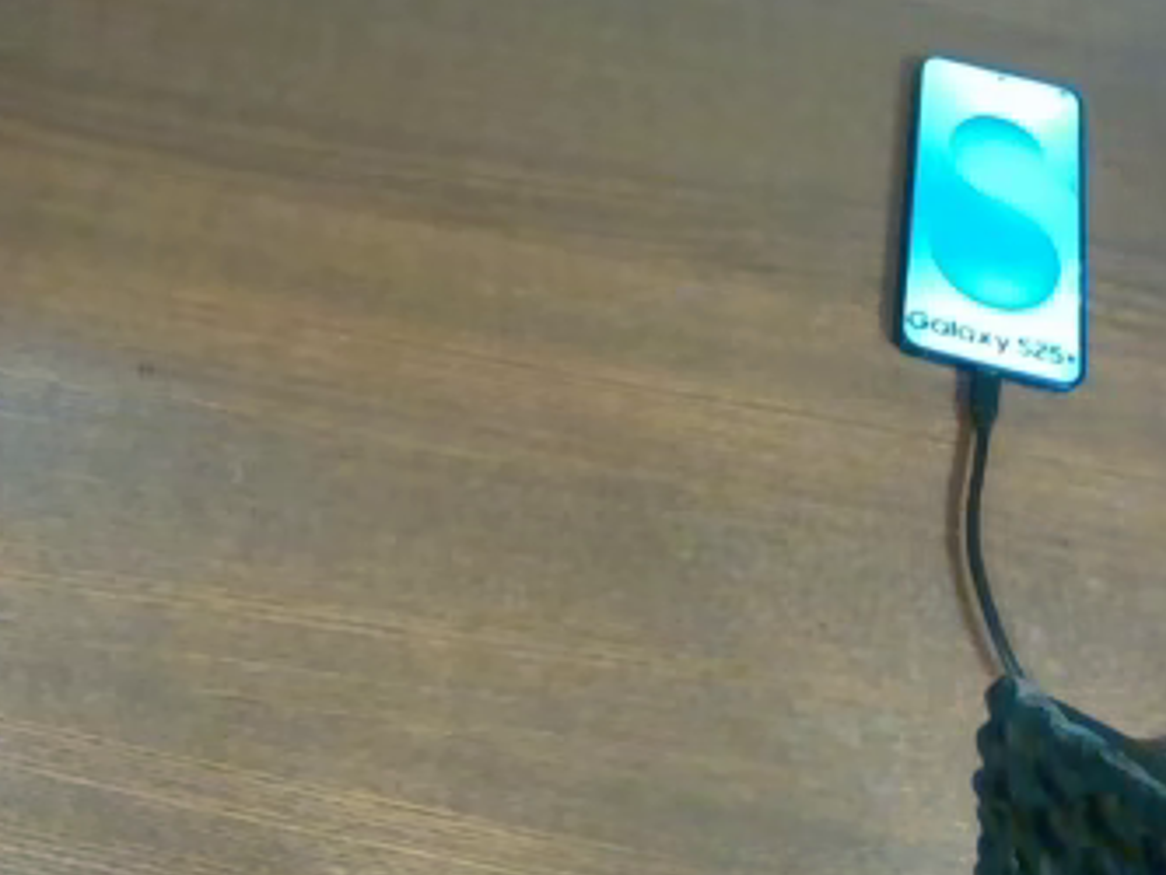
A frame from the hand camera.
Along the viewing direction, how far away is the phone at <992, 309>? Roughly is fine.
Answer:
Looks like 0.46 meters.
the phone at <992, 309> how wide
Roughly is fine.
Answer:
Close to 0.08 meters.
